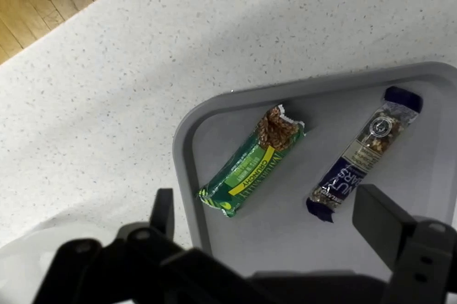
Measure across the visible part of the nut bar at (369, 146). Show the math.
Physical size ≈ 16.0 cm
Endpoints: (318, 217), (409, 92)
Size in the image = √((409 − 318)² + (217 − 92)²) = 155 px
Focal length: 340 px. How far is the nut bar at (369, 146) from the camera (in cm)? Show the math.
Distance from the camera = focal length × physical size / size in the image = 340 × 16.0 / 155 = 35.1 cm
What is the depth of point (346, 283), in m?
0.09
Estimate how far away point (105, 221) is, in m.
0.40
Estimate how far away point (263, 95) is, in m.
0.32
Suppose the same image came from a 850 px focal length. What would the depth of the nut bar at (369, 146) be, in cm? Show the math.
Distance from the camera = focal length × physical size / size in the image = 850 × 16.0 / 155 = 87.7 cm
